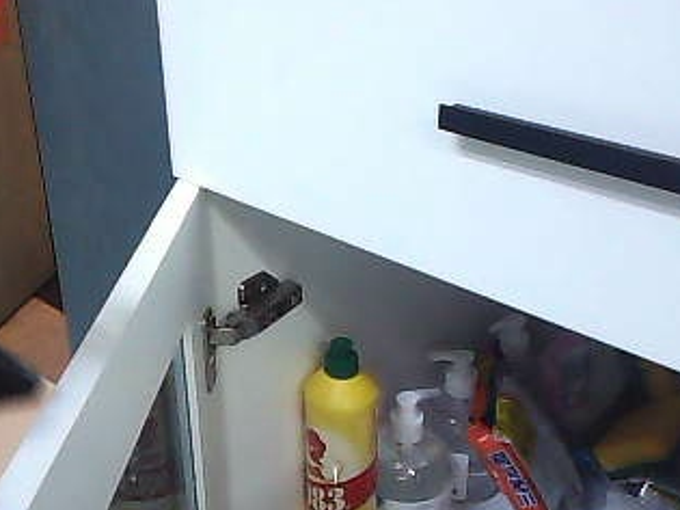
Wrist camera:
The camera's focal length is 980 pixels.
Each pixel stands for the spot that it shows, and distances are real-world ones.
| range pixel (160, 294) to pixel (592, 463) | 530 mm. |
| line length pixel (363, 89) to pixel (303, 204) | 93 mm. |
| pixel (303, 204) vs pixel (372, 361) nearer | Pixel (303, 204). |
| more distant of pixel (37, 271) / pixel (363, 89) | Pixel (37, 271). |
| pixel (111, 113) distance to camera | 1304 mm. |
